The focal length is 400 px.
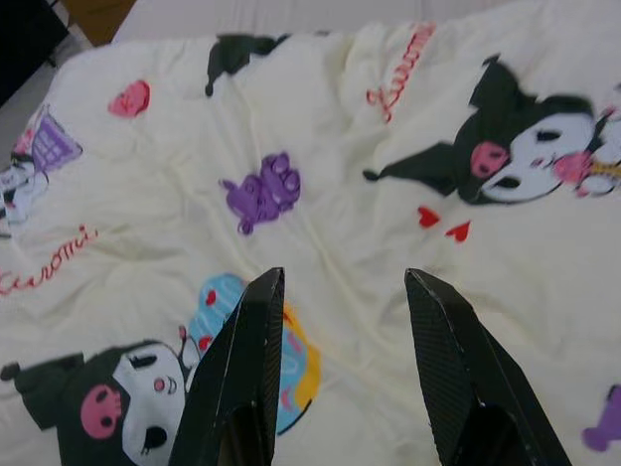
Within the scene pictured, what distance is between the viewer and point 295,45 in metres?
0.576

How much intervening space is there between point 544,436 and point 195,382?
0.192 ft

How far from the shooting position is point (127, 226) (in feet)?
1.548

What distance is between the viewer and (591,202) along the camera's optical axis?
34.0 cm

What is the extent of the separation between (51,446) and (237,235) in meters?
0.238

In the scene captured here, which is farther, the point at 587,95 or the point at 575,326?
the point at 587,95

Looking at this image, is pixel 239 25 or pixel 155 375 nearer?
pixel 155 375

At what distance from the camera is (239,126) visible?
0.530m

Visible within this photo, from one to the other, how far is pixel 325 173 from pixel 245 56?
0.243m

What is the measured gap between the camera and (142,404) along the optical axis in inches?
13.24

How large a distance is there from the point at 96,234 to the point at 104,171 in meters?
0.104

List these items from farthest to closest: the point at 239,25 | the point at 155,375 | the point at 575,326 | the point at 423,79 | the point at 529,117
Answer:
1. the point at 239,25
2. the point at 423,79
3. the point at 529,117
4. the point at 155,375
5. the point at 575,326

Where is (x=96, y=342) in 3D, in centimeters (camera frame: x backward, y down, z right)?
(-38.5, 10.2, -19.9)

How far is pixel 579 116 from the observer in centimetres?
39.0

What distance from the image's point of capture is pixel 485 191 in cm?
38.5

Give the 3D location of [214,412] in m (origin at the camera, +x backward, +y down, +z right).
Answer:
(-0.068, 0.030, -0.016)

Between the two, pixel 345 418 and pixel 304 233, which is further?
pixel 304 233

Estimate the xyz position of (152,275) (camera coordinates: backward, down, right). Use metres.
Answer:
(-0.425, 0.045, -0.163)

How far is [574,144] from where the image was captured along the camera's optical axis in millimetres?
373

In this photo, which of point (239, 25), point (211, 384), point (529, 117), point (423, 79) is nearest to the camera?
point (211, 384)

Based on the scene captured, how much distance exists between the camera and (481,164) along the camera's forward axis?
403 mm

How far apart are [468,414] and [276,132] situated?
0.470 m

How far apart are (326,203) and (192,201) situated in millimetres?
159
